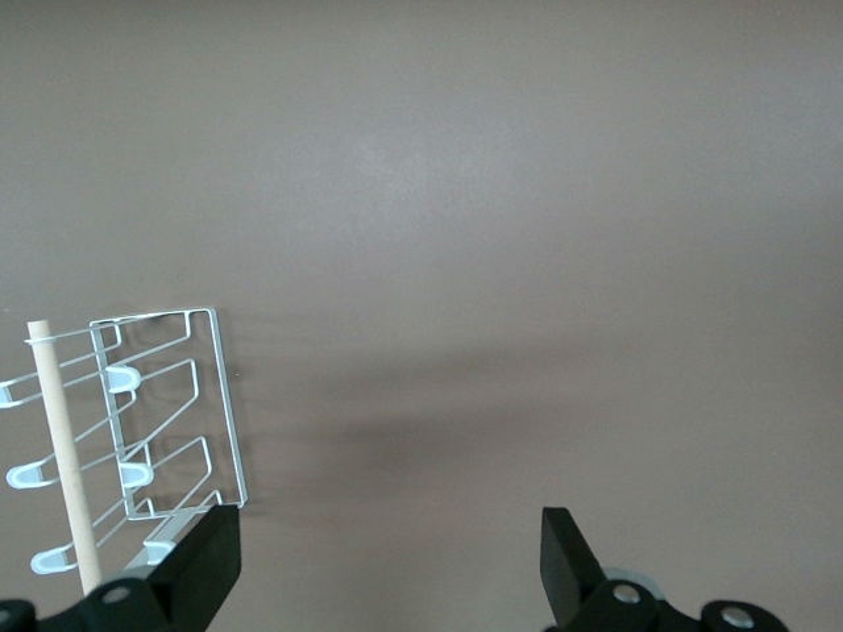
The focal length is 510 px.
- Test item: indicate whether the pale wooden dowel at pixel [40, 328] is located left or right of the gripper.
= left
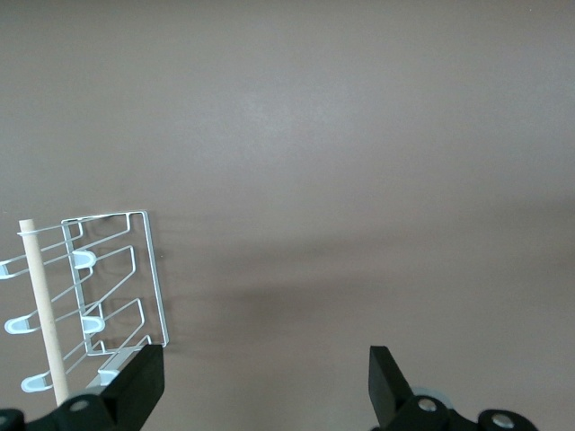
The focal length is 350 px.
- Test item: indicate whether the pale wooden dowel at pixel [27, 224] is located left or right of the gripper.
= left
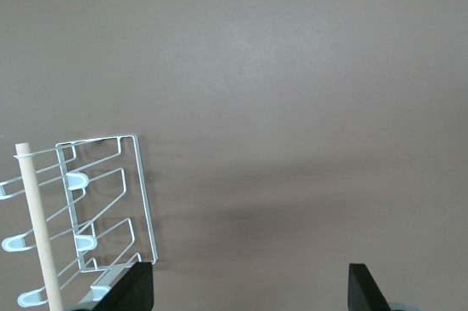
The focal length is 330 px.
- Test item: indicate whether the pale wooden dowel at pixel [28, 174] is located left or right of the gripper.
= left
